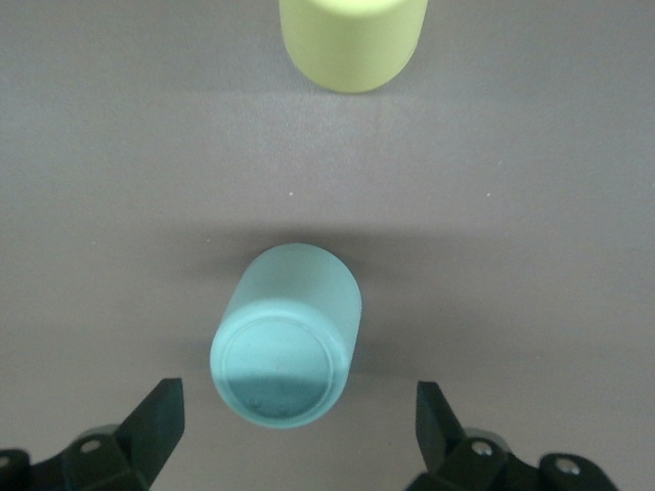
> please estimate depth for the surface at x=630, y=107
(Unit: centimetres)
21.9
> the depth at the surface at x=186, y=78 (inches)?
8.7
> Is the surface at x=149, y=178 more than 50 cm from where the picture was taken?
nope
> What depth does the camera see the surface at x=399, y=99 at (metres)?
0.221
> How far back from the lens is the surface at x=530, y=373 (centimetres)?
24.5
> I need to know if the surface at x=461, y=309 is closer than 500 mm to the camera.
yep
